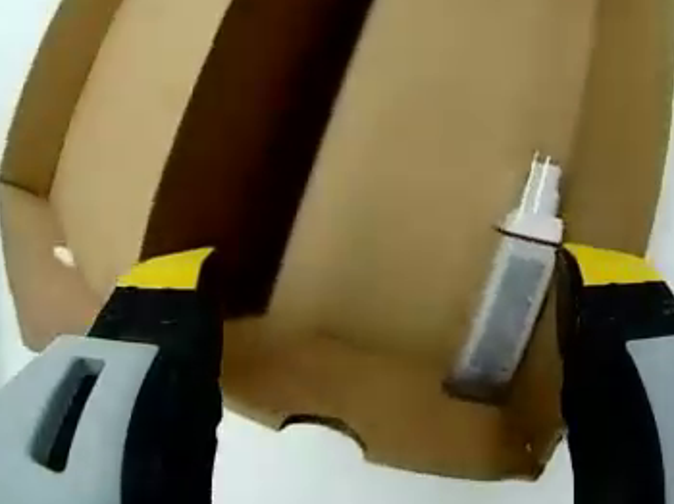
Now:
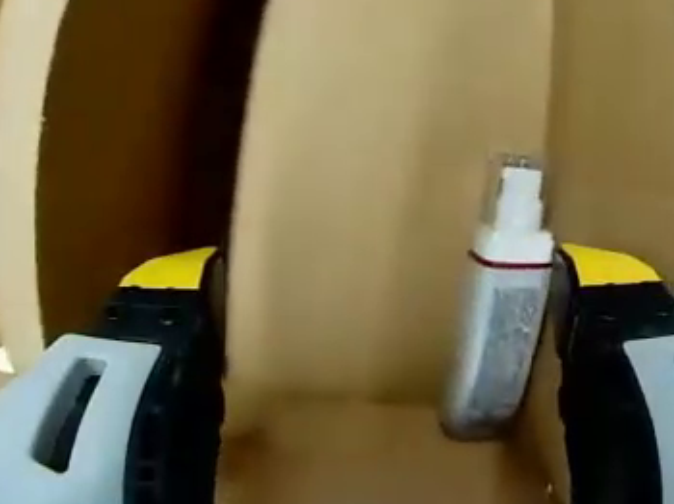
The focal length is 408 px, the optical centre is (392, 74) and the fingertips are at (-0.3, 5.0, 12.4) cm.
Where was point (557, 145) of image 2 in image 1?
[578, 154]
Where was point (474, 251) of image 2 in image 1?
[498, 224]
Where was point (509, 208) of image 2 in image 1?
[532, 194]
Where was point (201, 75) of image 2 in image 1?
[305, 68]
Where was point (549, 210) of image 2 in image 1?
[564, 202]
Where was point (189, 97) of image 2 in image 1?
[295, 82]
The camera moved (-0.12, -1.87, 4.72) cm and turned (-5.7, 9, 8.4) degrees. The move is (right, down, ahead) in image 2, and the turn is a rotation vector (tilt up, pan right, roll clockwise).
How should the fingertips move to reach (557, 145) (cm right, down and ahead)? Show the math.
Same point in image 1: (578, 154)
Lens distortion: large, but it mostly cancels out here
Corrected for the turn = (578, 154) rotated by (5.7, -9, -8.4) degrees = (510, 88)
Disparity in y = 88 - 145 = -57 px
Pixels from centre = 88 - 74 = 14 px
Depth = (focal length · move down - pixels from centre · move ahead) / disparity = (408 · (-1.87) - 14 · 4.72) / (-57) = (-762.96 - 66.08) / (-57) = -829.04 / (-57) = 14.5 cm
Right of the camera ≈ 6.3 cm
Down from the camera ≈ 2.7 cm
Offset = (right, down, depth) - fingertips = (6.3, 2.7, 14.5) - (-0.3, 5.0, 12.4) = (6.6, -2.3, 2.1) cm
Between the fingers? no
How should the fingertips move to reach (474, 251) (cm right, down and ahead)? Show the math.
Same point in image 1: (498, 224)
Lens distortion: large, but it mostly cancels out here
Corrected for the turn = (498, 224) rotated by (5.7, -9, -8.4) degrees = (446, 164)
Disparity in y = 164 - 251 = -87 px
Pixels from centre = 164 - 74 = 90 px
Depth = (focal length · move down - pixels from centre · move ahead) / disparity = (408 · (-1.87) - 90 · 4.72) / (-87) = (-762.96 - 424.8) / (-87) = -1187.76 / (-87) = 13.7 cm
Right of the camera ≈ 3.0 cm
Down from the camera ≈ 6.5 cm
Offset = (right, down, depth) - fingertips = (3.0, 6.5, 13.7) - (-0.3, 5.0, 12.4) = (3.3, 1.5, 1.3) cm
Between the fingers? maybe
